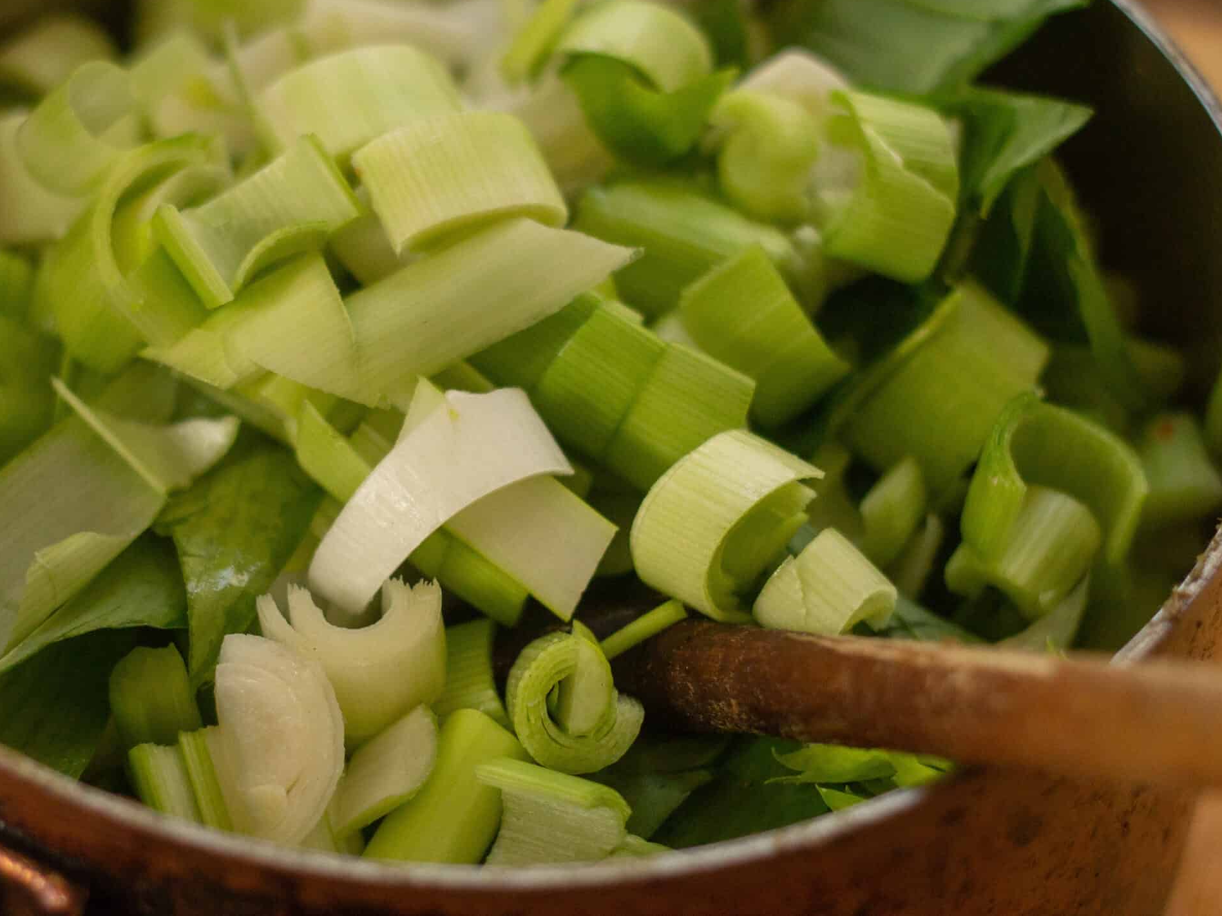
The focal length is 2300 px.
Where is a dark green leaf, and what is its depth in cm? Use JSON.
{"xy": [238, 539], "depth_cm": 28.3}
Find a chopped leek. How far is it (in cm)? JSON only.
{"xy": [719, 521], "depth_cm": 27.0}
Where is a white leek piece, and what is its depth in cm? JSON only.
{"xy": [431, 487], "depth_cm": 27.4}
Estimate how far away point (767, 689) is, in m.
0.26
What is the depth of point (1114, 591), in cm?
29.4
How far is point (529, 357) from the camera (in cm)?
29.1
